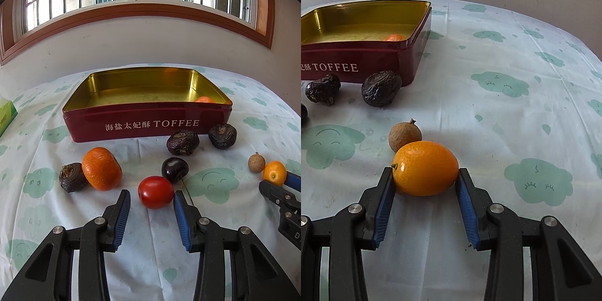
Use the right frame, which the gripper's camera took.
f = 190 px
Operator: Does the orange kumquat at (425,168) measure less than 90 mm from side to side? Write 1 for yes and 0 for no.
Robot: 1
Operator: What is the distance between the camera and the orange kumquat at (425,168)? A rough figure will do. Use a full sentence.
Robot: The picture puts the orange kumquat at (425,168) at a depth of 102 mm.
